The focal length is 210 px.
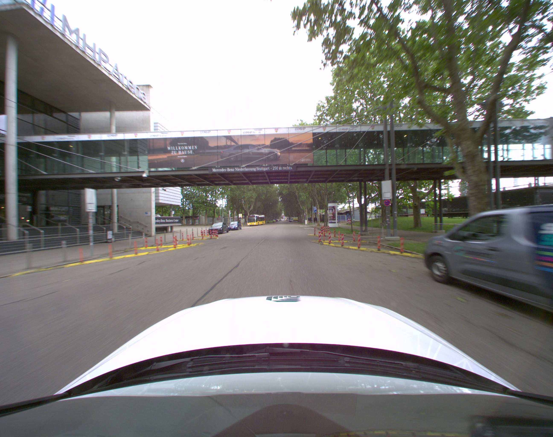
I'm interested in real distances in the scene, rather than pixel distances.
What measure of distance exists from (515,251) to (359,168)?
11.4 metres

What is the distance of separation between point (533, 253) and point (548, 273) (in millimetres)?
307

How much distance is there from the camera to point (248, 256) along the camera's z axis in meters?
8.68

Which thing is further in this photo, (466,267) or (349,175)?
(349,175)

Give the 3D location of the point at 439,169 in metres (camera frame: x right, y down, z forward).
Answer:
(12.22, -3.59, 15.91)

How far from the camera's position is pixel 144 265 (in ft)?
25.4

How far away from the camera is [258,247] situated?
11286 mm

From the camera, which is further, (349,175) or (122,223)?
(122,223)

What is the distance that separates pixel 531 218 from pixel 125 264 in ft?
37.3

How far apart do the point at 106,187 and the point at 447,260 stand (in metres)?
25.0

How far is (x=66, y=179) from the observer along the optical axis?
15579 mm

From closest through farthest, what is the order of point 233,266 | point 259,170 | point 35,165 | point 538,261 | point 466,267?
point 538,261, point 466,267, point 233,266, point 259,170, point 35,165

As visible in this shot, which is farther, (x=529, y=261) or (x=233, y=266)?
(x=233, y=266)

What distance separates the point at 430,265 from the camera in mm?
5394

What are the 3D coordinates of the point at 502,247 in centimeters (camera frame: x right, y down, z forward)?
(383, 52, 356)

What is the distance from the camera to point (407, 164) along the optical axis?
1393cm

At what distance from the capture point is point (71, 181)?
16268 mm

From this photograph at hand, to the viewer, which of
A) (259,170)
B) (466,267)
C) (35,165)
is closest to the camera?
(466,267)

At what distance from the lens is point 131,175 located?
1437cm

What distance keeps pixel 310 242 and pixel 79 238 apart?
1812 centimetres

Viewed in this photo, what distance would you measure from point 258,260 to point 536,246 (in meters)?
6.70

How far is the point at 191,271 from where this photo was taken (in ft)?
21.0

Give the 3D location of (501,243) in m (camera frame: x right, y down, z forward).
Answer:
(3.87, 0.45, 3.63)
